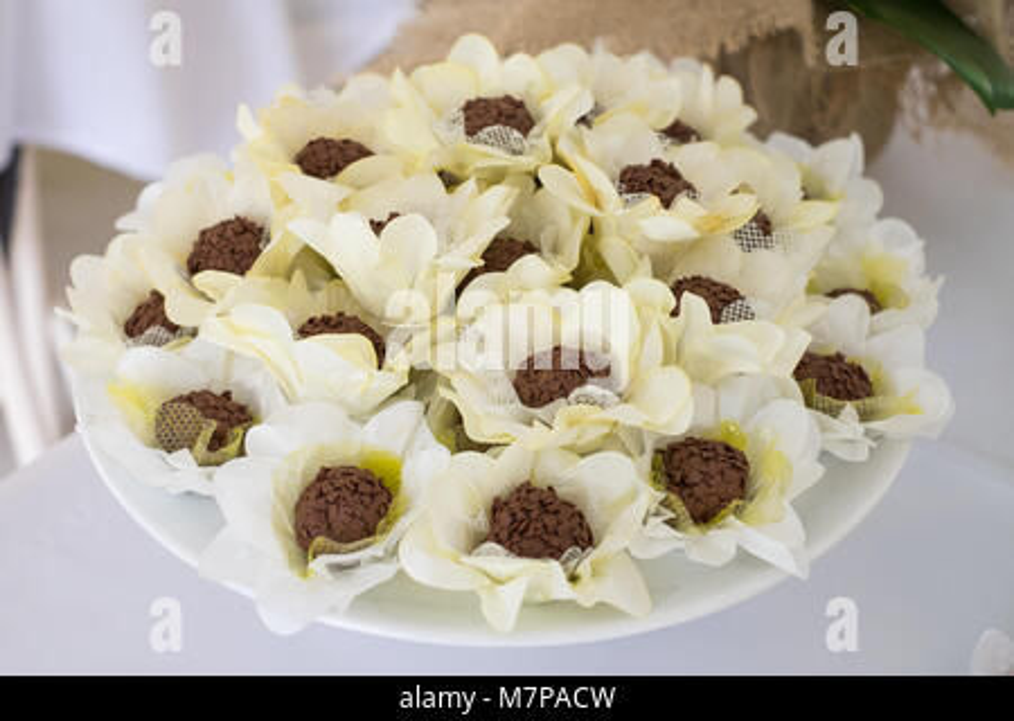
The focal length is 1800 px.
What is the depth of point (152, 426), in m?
0.649
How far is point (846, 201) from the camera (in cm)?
75.3
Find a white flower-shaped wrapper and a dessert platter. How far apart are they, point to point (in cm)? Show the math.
White flower-shaped wrapper: at (571, 332), depth ≈ 63.0 cm
Dessert platter: at (503, 348), depth ≈ 62.7 cm
Offset across the image ≈ 2.4 cm
Depth offset = 63.0 - 62.7 = 0.3 cm
Distance = √(offset across the image² + depth offset²) = √(2.4² + 0.3²) = 2.4 cm
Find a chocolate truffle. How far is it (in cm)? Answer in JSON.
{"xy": [537, 523], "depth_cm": 60.4}
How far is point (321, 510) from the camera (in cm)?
61.0
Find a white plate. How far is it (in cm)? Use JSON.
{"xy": [550, 618], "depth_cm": 60.5}
